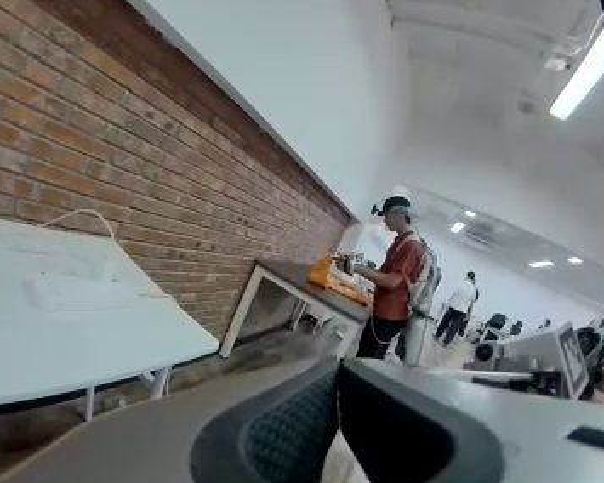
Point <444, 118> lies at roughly 9 feet from the camera.
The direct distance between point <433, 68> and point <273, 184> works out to 7 feet.
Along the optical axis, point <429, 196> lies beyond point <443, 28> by 6 feet.
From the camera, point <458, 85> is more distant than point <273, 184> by 2 feet.
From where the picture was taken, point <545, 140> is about 7 feet away.
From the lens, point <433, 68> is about 7 feet away.
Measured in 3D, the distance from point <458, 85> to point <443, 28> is 3 feet.
